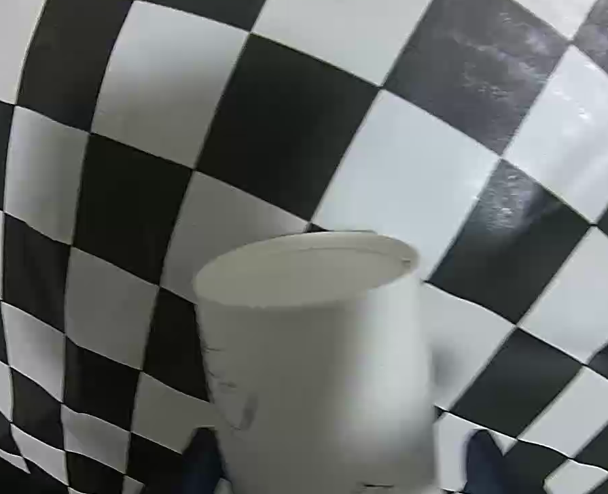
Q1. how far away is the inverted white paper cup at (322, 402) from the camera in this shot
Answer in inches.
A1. Looks like 3.1 inches.

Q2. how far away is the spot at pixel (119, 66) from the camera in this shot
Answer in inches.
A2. Looks like 4.0 inches.

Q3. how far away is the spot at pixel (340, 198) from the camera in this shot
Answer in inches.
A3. Looks like 4.4 inches.

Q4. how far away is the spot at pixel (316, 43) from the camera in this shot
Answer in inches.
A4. Looks like 3.8 inches.

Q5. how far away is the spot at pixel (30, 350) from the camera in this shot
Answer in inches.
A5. Looks like 5.8 inches.

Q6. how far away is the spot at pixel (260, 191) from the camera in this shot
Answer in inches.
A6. Looks like 4.5 inches.

